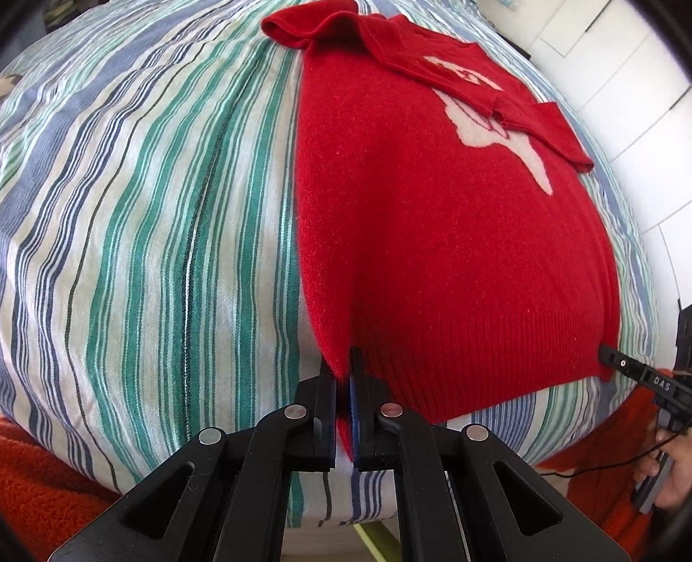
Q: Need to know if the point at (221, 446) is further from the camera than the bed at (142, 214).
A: No.
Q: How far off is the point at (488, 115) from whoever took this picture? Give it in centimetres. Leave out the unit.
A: 19.1
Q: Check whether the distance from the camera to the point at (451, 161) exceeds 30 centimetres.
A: No.
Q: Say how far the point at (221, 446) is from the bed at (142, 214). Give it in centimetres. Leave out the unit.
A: 10.4
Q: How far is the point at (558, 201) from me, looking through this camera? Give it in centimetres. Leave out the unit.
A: 17.3
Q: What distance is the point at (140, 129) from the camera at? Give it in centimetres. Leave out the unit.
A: 11.1
